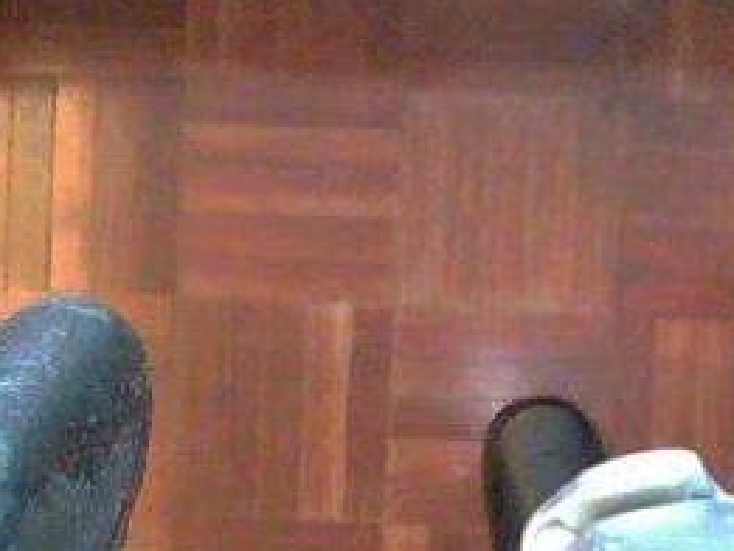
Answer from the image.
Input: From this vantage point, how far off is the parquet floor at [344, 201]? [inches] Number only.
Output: 25.9
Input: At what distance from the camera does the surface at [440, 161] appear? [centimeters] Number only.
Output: 65.8
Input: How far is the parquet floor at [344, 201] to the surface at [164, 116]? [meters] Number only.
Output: 0.114
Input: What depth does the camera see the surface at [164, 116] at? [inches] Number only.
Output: 25.9
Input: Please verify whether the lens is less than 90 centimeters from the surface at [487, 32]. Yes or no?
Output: Yes.
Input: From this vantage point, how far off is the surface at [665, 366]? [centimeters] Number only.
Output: 66.3
